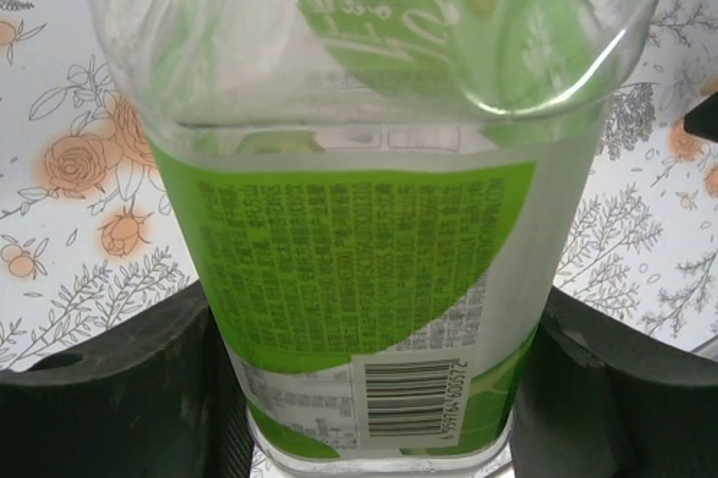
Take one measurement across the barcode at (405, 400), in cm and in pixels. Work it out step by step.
True size ≈ 1.8 cm
Edge pixels: (356, 403), (466, 397)
Size in the image = √((466 − 356)² + (403 − 397)²) = 110 px
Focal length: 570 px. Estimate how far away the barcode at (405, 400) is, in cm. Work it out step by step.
Depth = focal length × true size ÷ size in the image = 570 × 1.8 ÷ 110 = 9.3 cm
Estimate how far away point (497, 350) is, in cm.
8.6
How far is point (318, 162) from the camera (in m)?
0.061
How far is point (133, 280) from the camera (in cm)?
27.5
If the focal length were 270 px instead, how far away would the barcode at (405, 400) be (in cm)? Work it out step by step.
Depth = focal length × true size ÷ size in the image = 270 × 1.8 ÷ 110 = 4.4 cm
